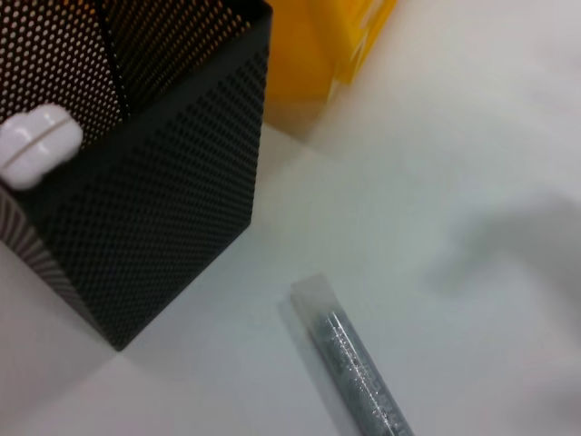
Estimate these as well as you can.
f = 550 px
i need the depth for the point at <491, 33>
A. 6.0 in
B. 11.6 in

B

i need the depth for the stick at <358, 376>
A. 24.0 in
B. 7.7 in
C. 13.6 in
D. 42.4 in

B

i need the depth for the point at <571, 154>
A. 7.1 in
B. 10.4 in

B

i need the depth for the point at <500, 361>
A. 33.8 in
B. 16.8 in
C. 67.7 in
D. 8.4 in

D

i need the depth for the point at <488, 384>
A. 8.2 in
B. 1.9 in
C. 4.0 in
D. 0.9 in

A

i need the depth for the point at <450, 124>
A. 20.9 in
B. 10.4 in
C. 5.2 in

B

